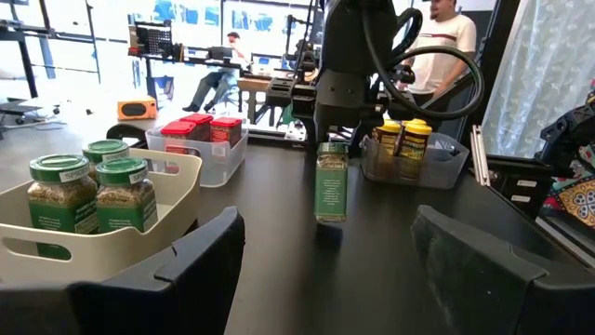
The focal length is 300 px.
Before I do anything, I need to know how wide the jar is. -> 4.0 cm.
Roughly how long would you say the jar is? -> 10.4 cm.
